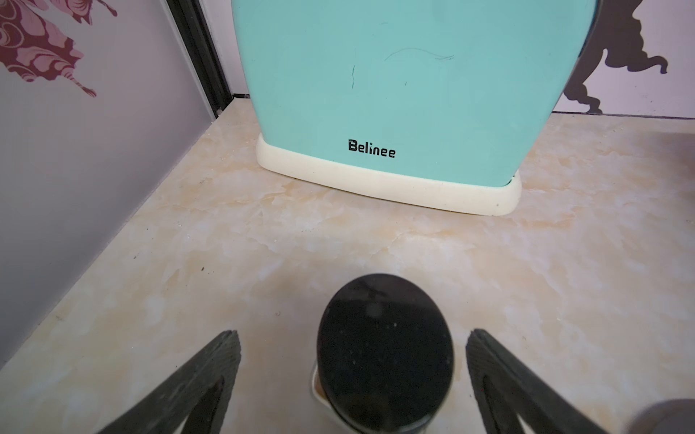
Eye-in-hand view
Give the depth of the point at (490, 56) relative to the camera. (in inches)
Its depth is about 5.8 in.
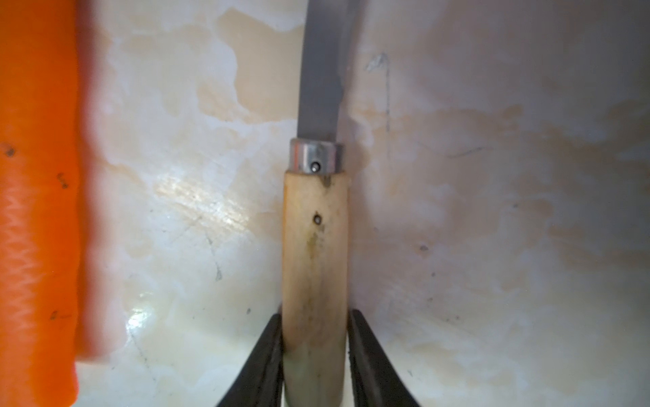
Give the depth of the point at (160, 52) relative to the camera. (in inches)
Its depth is about 2.8 in.
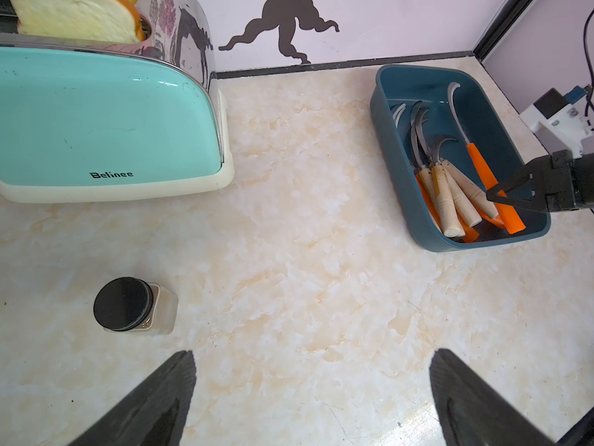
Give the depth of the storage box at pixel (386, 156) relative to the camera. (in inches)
Its depth is about 18.7 in.
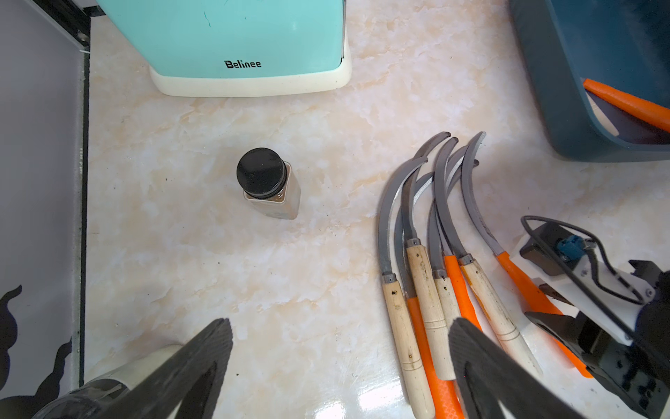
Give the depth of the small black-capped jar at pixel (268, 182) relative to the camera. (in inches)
Its depth is about 8.1 in.
